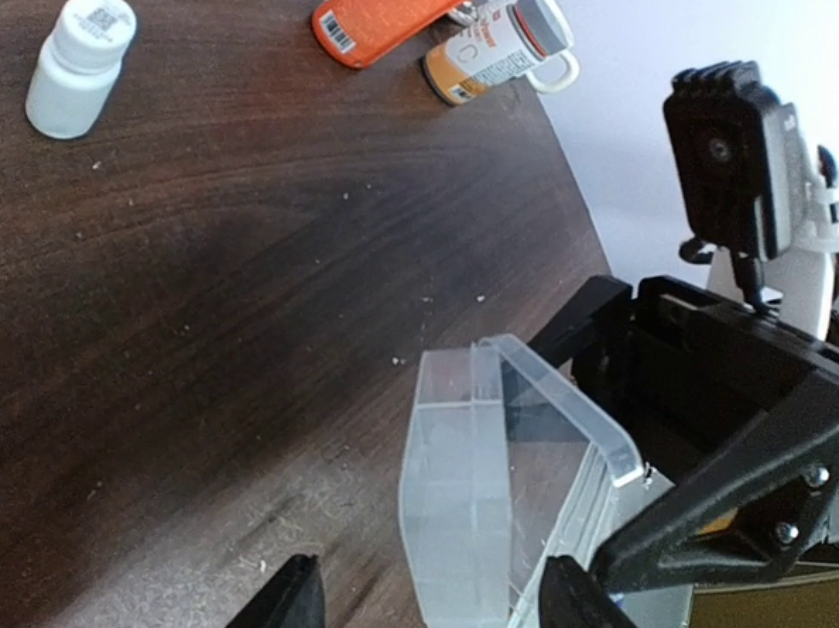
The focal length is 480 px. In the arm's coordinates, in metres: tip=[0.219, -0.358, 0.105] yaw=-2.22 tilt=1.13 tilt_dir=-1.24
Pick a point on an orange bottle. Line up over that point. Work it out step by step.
Orange bottle: pixel (366, 17)
Spot straight below the gripper: (433, 581)
Offset right in the picture ≈ -0.004 m
Offset up in the picture ≈ 0.270 m
Picture right, in the arm's axes = (cos(yaw), sin(yaw)) = (cos(-2.22), sin(-2.22)) = (-0.605, -0.797)
Picture up, in the arm's axes = (-sin(yaw), cos(yaw)) = (0.797, -0.605)
Move = offset right × picture right + offset up × picture up = -0.004 × (-0.605, -0.797) + 0.270 × (0.797, -0.605) = (0.218, -0.160) m
Target = tip + move = (0.219, -0.358) + (0.218, -0.160) = (0.437, -0.518) m
Length of the move = √(0.218² + (-0.160)²) = 0.270 m
Already lined up (within 0.02 m)? 0.270 ≥ 0.02, so no
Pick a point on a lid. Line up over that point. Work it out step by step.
Lid: pixel (93, 34)
Spot straight below the gripper: (433, 581)
Offset right in the picture ≈ -0.107 m
Offset up in the picture ≈ 0.128 m
Picture right, in the arm's axes = (cos(yaw), sin(yaw)) = (cos(-2.22), sin(-2.22)) = (-0.605, -0.797)
Picture up, in the arm's axes = (-sin(yaw), cos(yaw)) = (0.797, -0.605)
Move = offset right × picture right + offset up × picture up = -0.107 × (-0.605, -0.797) + 0.128 × (0.797, -0.605) = (0.167, 0.008) m
Target = tip + move = (0.219, -0.358) + (0.167, 0.008) = (0.386, -0.350) m
Length of the move = √(0.167² + 0.008²) = 0.167 m
Already lined up (within 0.02 m)? 0.167 ≥ 0.02, so no
